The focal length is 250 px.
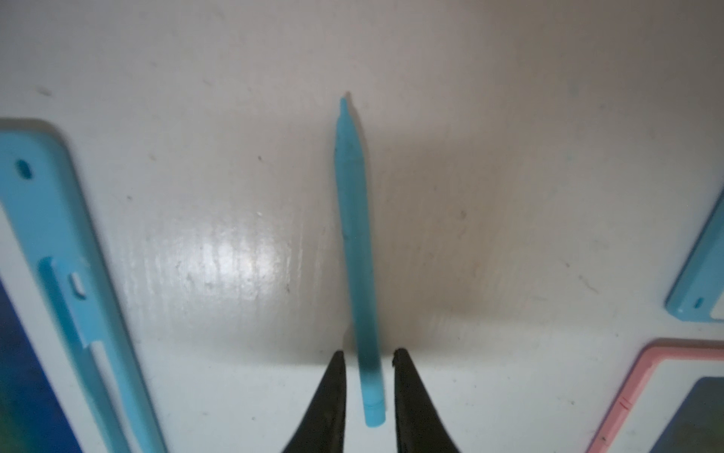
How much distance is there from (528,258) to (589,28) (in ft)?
0.24

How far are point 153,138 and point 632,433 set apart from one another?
25.5 cm

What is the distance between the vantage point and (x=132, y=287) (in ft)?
0.28

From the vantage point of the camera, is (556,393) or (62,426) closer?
(62,426)

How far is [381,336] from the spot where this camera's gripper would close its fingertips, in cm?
1.5

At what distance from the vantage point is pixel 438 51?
76 mm

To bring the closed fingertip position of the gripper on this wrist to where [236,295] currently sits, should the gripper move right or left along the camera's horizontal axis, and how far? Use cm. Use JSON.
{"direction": "left", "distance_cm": 4.7}

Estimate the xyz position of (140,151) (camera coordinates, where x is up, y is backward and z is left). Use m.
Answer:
(0.020, -0.074, 0.065)

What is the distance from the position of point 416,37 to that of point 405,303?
0.283 feet

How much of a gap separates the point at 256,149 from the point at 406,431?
87 mm

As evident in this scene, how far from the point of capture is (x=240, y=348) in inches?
3.89

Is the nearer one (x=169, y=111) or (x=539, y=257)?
(x=169, y=111)

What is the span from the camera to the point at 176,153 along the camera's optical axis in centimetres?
7.5

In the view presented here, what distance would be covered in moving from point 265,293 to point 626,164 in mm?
140

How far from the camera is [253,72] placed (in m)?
0.07

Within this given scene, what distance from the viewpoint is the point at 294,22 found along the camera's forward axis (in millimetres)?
70

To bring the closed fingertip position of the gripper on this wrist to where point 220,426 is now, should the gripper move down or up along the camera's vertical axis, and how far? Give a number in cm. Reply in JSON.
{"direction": "down", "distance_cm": 3.0}

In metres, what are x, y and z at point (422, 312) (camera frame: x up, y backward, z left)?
(-0.034, -0.106, -0.025)

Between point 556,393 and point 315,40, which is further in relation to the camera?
point 556,393

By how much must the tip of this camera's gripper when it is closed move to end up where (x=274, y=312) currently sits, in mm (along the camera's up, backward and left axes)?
(19, -1, 35)

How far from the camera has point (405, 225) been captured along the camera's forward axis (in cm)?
9.2

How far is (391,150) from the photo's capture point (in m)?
0.08

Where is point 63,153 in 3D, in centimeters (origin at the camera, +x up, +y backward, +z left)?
(1.8, -7.0, 8.3)

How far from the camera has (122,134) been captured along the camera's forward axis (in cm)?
7.2

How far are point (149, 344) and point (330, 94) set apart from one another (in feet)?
0.34

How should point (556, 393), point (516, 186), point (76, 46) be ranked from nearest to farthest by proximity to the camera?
point (76, 46) → point (516, 186) → point (556, 393)

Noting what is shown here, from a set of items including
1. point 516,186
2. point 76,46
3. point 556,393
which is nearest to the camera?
point 76,46
